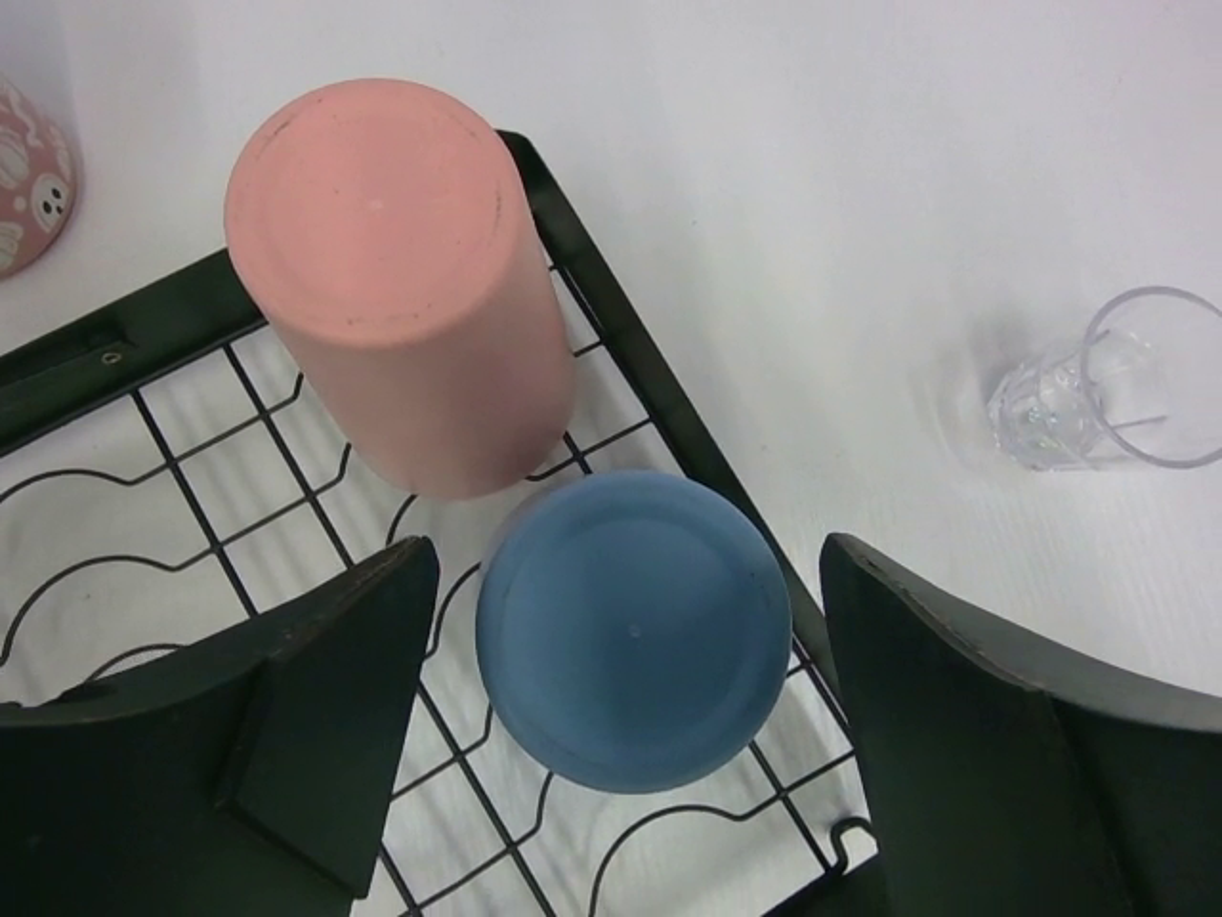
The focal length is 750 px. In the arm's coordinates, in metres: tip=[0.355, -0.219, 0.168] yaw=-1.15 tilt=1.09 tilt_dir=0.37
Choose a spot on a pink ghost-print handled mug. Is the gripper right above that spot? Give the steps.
Pink ghost-print handled mug: pixel (35, 161)
Where the gripper would land: (625, 555)
Error right in the image: about -0.210 m
Error up in the image: about 0.152 m
Image right, in the arm's axes = (cos(yaw), sin(yaw)) = (cos(-1.15), sin(-1.15)) = (0.408, -0.913)
Image up, in the arm's axes = (-sin(yaw), cos(yaw)) = (0.913, 0.408)
Move = error right * image right + error up * image up = -0.210 * (0.408, -0.913) + 0.152 * (0.913, 0.408) = (0.053, 0.254) m
Target = tip + move = (0.355, -0.219) + (0.053, 0.254) = (0.408, 0.035) m
Length of the move = sqrt(0.053^2 + 0.254^2) = 0.259 m
Lined up (within 0.02 m)? 0.259 >= 0.02, so no
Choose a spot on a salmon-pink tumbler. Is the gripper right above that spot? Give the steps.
Salmon-pink tumbler: pixel (379, 228)
Where the gripper would land: (625, 555)
Error right in the image: about -0.051 m
Error up in the image: about 0.063 m
Image right, in the arm's axes = (cos(yaw), sin(yaw)) = (cos(-1.15), sin(-1.15)) = (0.408, -0.913)
Image up, in the arm's axes = (-sin(yaw), cos(yaw)) = (0.913, 0.408)
Move = error right * image right + error up * image up = -0.051 * (0.408, -0.913) + 0.063 * (0.913, 0.408) = (0.037, 0.072) m
Target = tip + move = (0.355, -0.219) + (0.037, 0.072) = (0.392, -0.147) m
Length of the move = sqrt(0.037^2 + 0.072^2) = 0.081 m
Lined up (within 0.02 m)? 0.081 >= 0.02, so no
